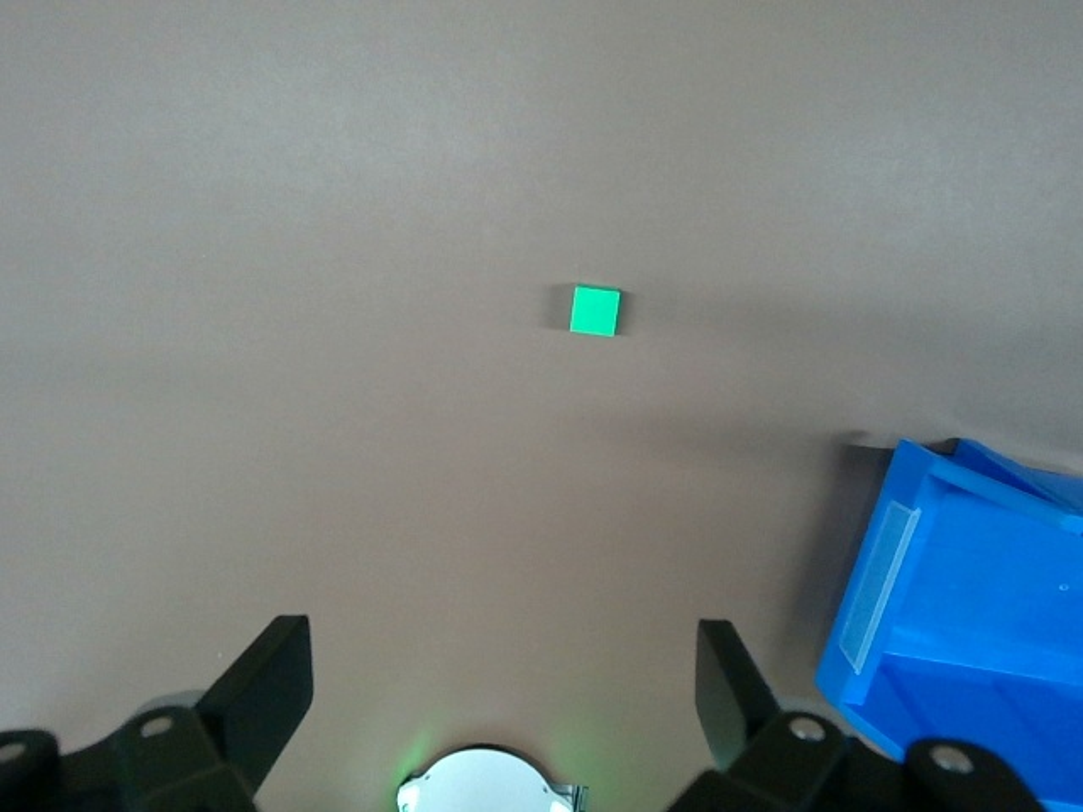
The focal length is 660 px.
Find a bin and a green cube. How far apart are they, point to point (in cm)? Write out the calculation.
Bin: at (880, 592), depth: about 53.9 cm
Green cube: at (593, 312), depth: about 52.2 cm
Gap across the image: about 33.2 cm
Depth gap = 53.9 - 52.2 = 1.7 cm
Straight-line distance = sqrt(gap across the image^2 + depth gap^2) = sqrt(33.2^2 + 1.7^2) = 33.2 cm
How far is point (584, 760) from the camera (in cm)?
68.4
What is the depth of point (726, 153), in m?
0.508
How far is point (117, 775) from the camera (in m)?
0.096
